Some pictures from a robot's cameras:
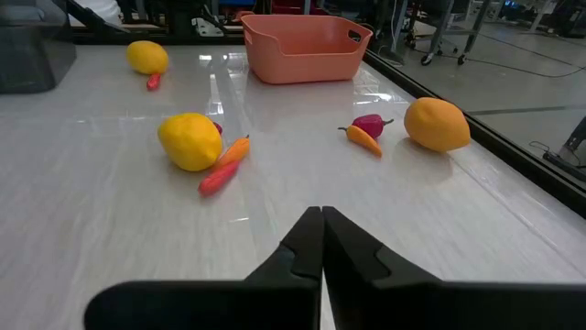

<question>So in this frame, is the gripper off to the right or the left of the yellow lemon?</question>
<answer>right</answer>
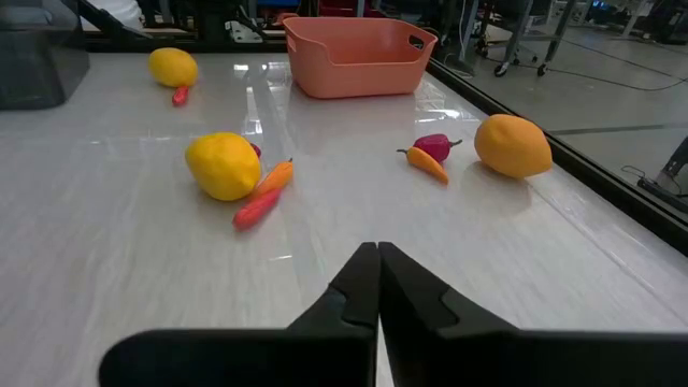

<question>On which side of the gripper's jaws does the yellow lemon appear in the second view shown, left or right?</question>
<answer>left</answer>
